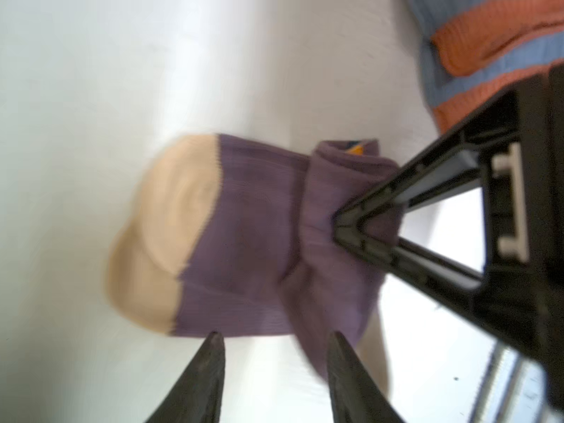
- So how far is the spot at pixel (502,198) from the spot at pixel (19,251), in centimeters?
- 21.9 cm
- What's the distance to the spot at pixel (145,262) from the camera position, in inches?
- Looks like 5.4 in.
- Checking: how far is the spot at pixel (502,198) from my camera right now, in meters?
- I'd say 0.065 m.
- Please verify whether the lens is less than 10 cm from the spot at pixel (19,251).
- nope
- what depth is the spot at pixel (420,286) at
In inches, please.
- 3.2 in, roughly.
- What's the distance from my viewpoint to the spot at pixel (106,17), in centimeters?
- The camera is 12.2 cm from the spot at pixel (106,17).
